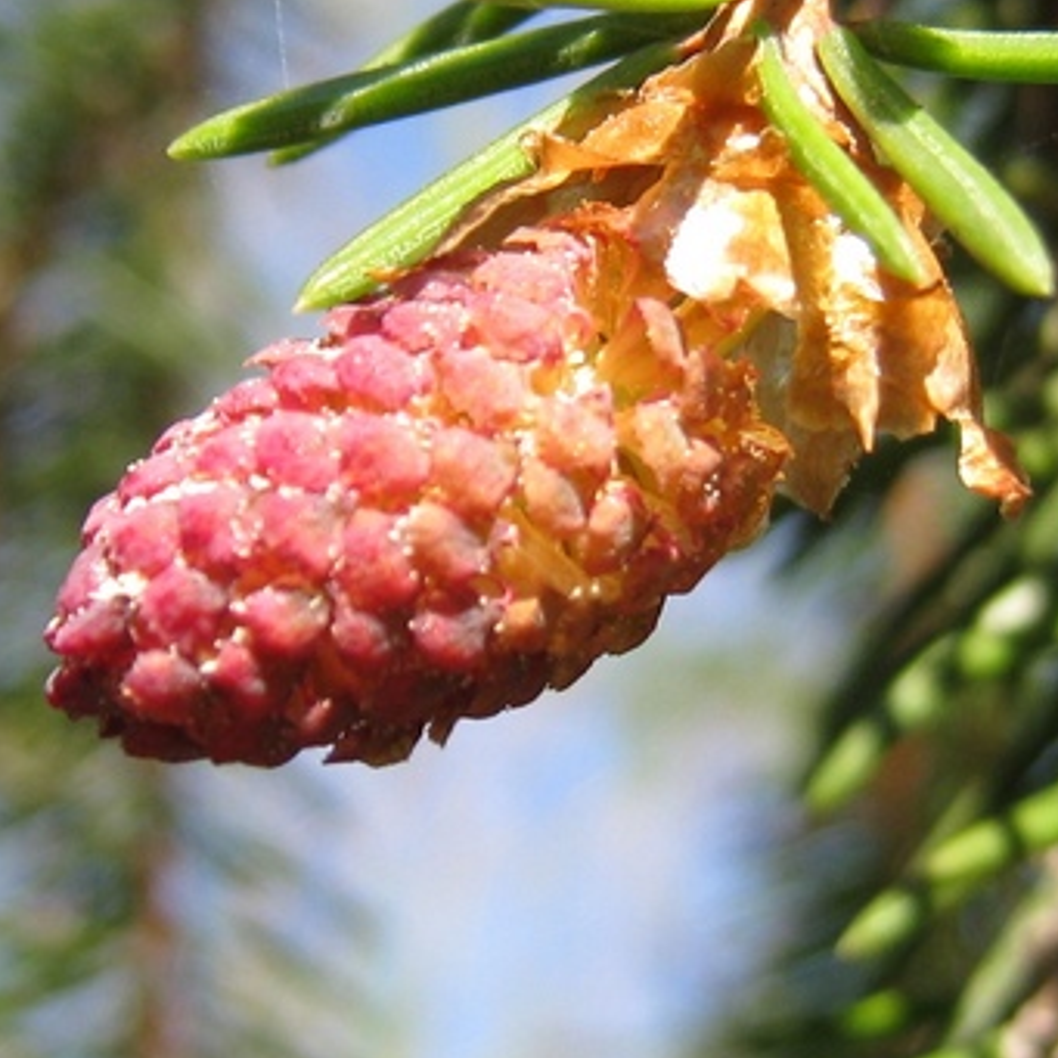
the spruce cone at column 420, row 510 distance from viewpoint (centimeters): 9
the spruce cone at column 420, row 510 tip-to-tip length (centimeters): 2
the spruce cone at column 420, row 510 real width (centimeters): 1
